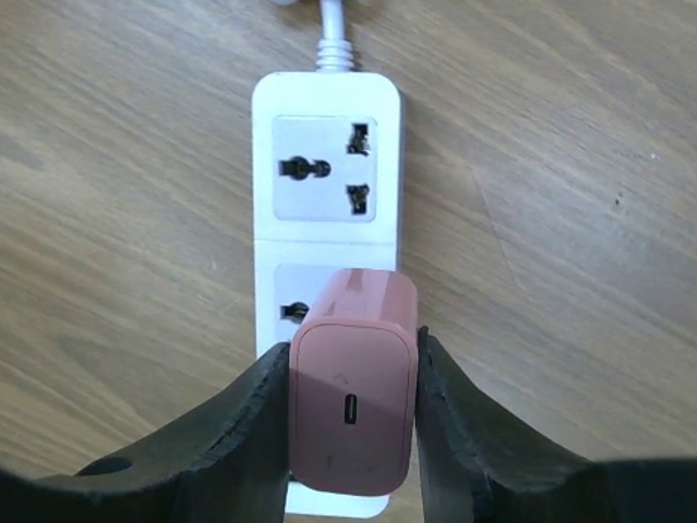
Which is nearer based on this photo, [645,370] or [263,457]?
[263,457]

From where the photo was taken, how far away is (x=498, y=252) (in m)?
0.22

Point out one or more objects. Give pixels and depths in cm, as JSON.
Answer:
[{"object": "dusty-pink plug", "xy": [351, 406], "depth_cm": 12.7}, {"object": "white power strip", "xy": [326, 197], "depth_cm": 19.6}]

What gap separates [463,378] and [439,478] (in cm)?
2.3

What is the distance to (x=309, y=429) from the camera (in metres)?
0.13

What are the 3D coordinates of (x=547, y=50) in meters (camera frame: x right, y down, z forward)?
(0.071, -0.075, 0.208)

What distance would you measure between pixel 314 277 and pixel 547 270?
90 millimetres

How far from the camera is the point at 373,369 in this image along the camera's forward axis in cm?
12.5

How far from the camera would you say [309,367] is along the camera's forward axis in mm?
127

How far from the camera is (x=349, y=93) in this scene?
0.621ft

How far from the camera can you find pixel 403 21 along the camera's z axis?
21.2 centimetres

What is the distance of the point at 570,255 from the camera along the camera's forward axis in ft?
0.72

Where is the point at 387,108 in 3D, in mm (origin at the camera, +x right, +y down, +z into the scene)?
(13, -48, 189)

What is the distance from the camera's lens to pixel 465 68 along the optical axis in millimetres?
212

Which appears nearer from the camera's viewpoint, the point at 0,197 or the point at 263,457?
the point at 263,457

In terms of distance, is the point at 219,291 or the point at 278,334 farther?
the point at 219,291

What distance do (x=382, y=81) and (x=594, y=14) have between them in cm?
8.2

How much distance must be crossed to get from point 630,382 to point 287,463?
15.7 cm
